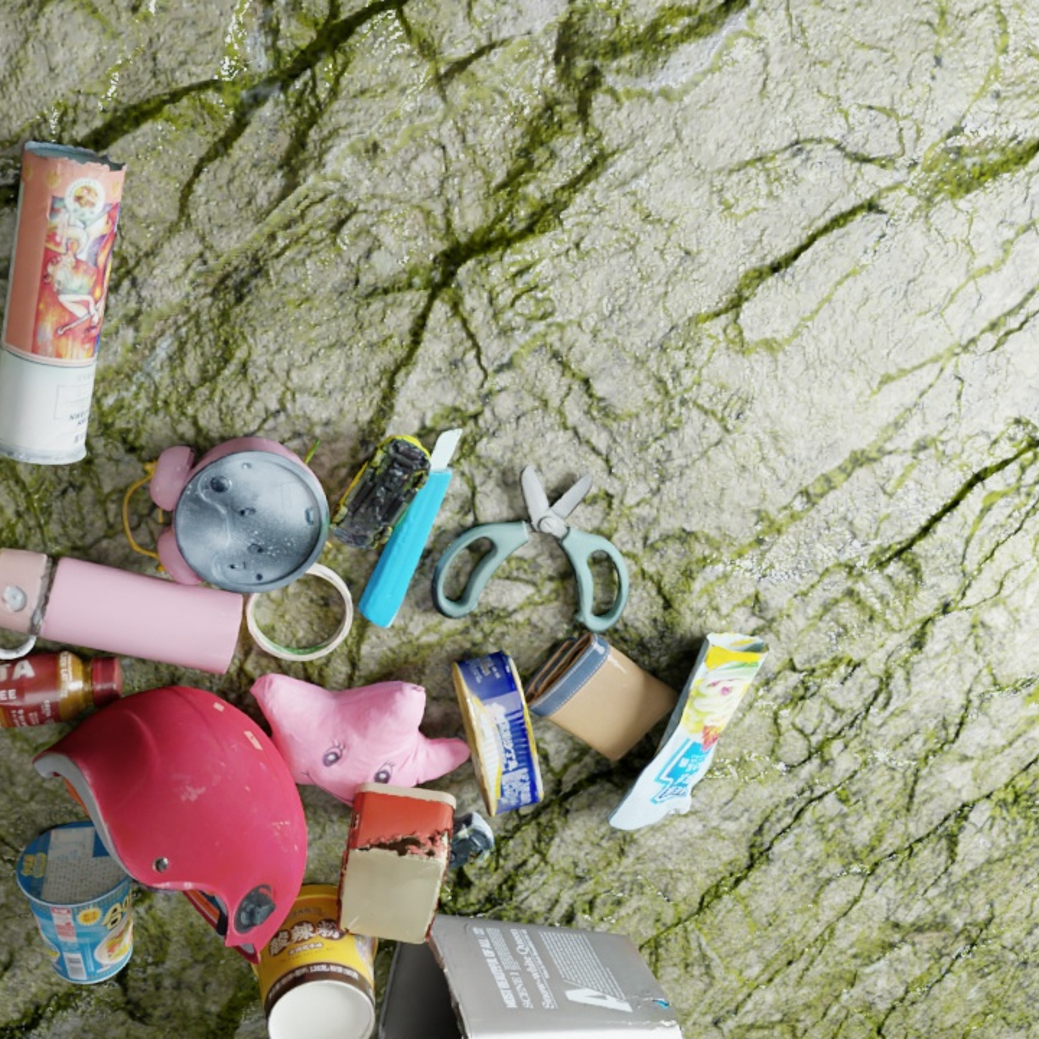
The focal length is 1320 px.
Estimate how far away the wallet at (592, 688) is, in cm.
114.2
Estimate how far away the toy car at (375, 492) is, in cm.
104.2
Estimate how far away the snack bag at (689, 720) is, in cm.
115.4
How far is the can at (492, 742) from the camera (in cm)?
112.0
